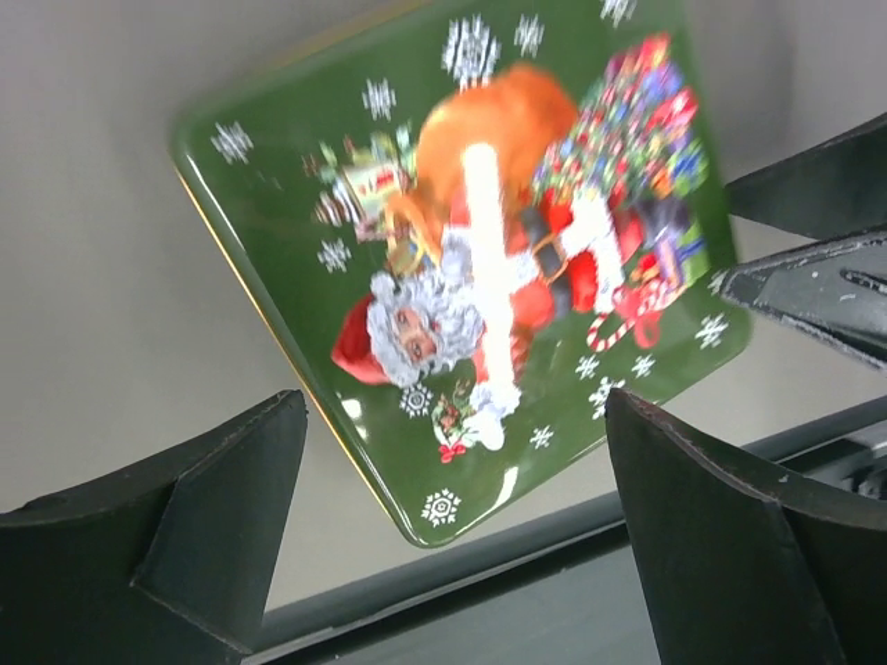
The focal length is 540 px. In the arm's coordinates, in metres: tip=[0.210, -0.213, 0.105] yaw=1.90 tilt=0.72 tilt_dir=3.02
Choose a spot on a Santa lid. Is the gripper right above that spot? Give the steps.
Santa lid: pixel (352, 353)
Spot straight below the gripper: (422, 372)
Error right in the image ≈ -0.023 m
Error up in the image ≈ 0.008 m
Image right, in the arm's axes = (cos(yaw), sin(yaw)) = (cos(1.90), sin(1.90)) = (-0.323, 0.946)
Image up, in the arm's axes = (-sin(yaw), cos(yaw)) = (-0.946, -0.323)
Move = error right × image right + error up × image up = -0.023 × (-0.323, 0.946) + 0.008 × (-0.946, -0.323) = (0.000, -0.024) m
Target = tip + move = (0.210, -0.213) + (0.000, -0.024) = (0.210, -0.237) m
Length of the move = √(0.000² + (-0.024)²) = 0.024 m
Lined up (within 0.02 m)? 0.024 ≥ 0.02, so no
